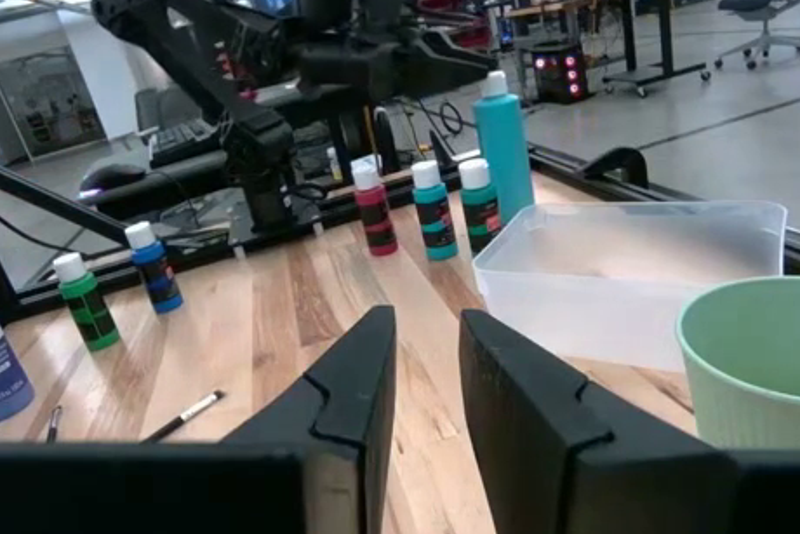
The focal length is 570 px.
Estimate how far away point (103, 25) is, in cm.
72.0
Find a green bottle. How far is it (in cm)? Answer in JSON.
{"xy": [80, 291], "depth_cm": 55.5}
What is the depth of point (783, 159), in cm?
281.6
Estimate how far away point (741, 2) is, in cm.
413.4
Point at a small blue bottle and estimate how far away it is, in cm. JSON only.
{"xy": [150, 254], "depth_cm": 60.9}
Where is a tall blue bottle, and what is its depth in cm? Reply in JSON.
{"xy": [498, 110], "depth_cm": 52.8}
